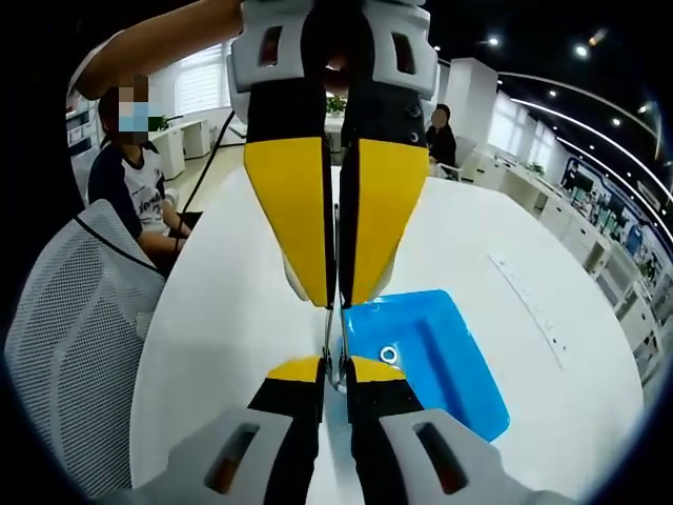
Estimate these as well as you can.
[request] What's the as-the-crow-flies distance from the point at <387, 316> to the point at <446, 281>, in cm?
[reply] 14.9 cm
[request] Guess how far the point at <400, 367> is from the lens. Measure in cm.
[reply] 20.1 cm
[request] Who is nearer to the camera, the point at <189, 341> or the point at <240, 198>?
[reply] the point at <189, 341>
[request] Give an estimate of the distance between the point at <400, 367> and the point at <390, 325>. Measure in cm.
[reply] 4.9 cm
[request] Depth estimate for the point at <446, 281>, please. Measure in cm.
[reply] 31.4 cm
[request] Based on this photo, what's the distance between the point at <240, 198> and the point at <189, 341>, in cm?
[reply] 34.4 cm
